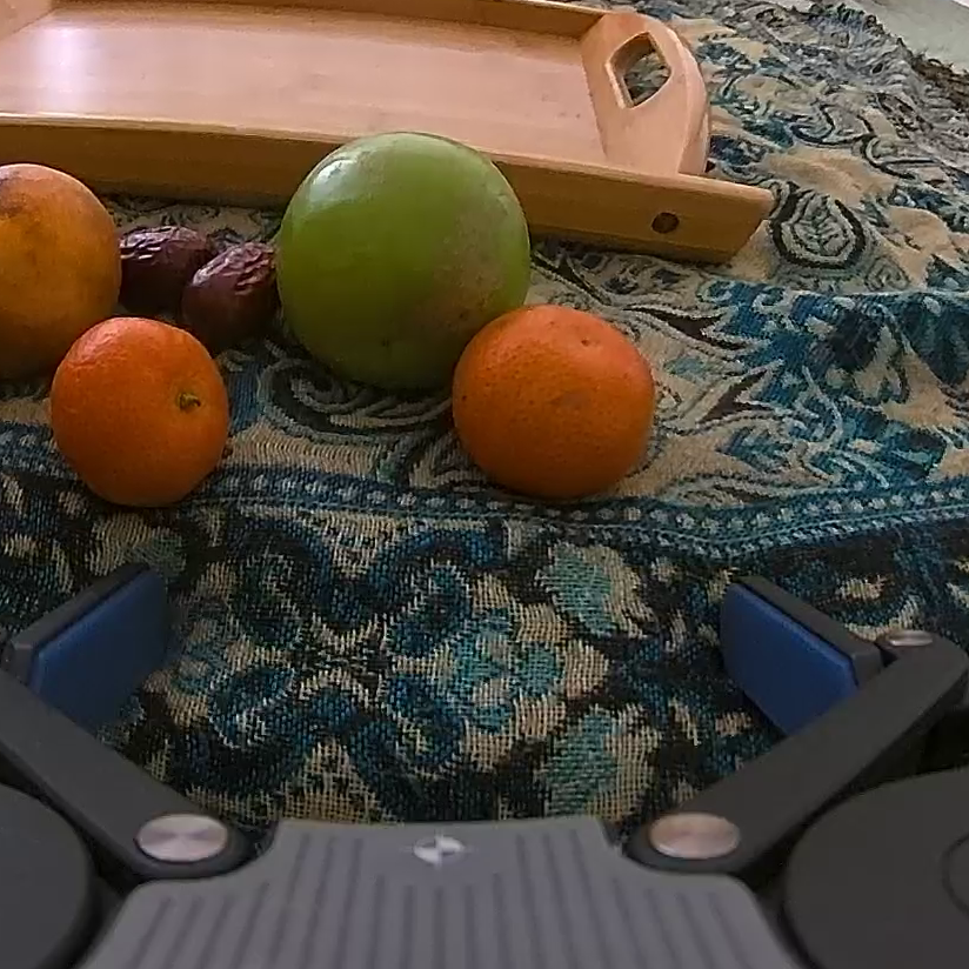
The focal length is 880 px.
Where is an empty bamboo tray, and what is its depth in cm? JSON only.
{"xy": [242, 66], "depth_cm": 35.9}
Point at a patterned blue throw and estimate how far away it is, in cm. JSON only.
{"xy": [923, 355], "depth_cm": 20.8}
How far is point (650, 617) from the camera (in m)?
0.15
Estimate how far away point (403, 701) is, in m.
0.13
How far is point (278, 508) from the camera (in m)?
0.16
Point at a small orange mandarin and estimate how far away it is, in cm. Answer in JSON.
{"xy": [554, 400], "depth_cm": 16.1}
